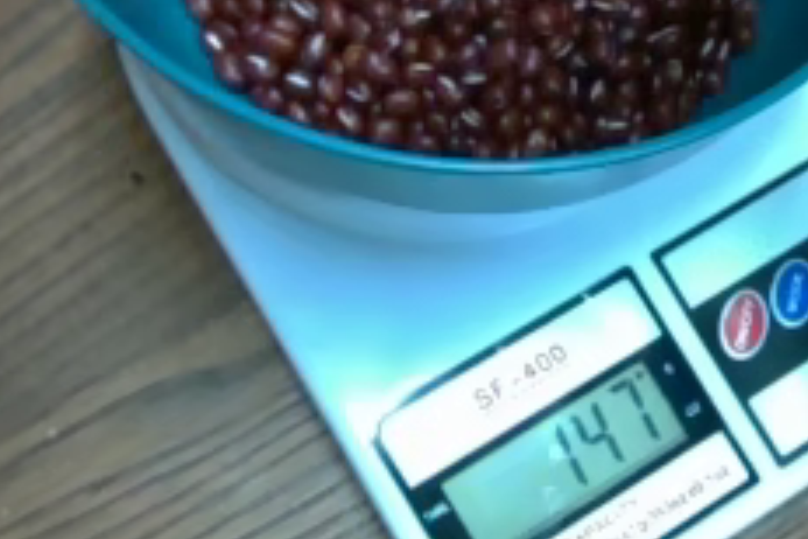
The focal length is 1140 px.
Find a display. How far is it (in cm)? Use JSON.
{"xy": [599, 439], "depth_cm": 24.7}
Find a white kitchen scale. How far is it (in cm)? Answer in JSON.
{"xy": [599, 369], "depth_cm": 25.0}
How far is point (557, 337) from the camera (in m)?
0.249
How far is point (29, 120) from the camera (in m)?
0.271
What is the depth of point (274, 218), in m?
0.247
